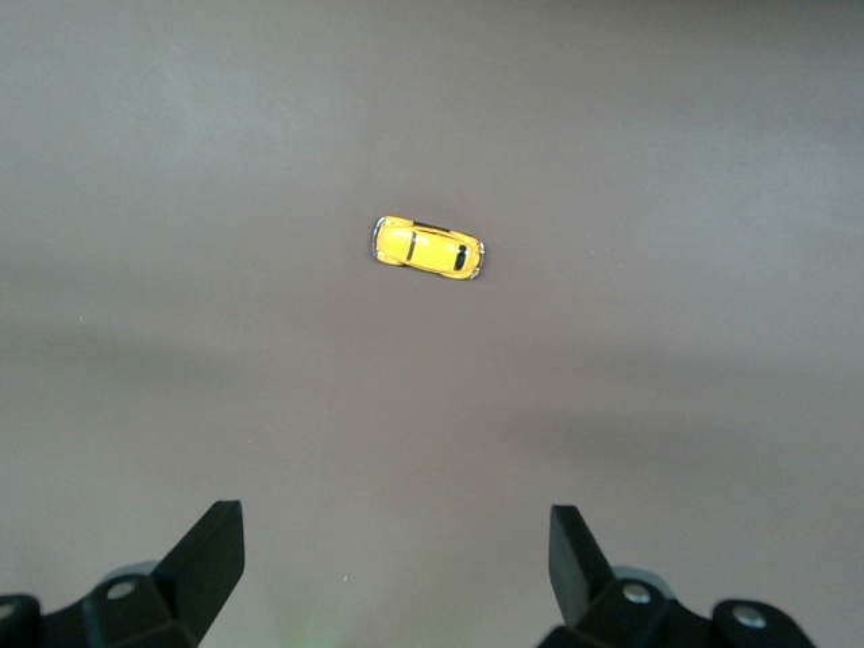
<question>Can you estimate how wide the yellow car at pixel x=402, y=242 actually is? Report lengths in cm. Digits only.</question>
<answer>4.5</answer>
<question>How long is the yellow car at pixel x=402, y=242 in reality? Report lengths in cm. Digits only.</question>
<answer>11.4</answer>
<question>distance camera the yellow car at pixel x=402, y=242
Report lengths in cm. Digits only.</question>
<answer>51.8</answer>
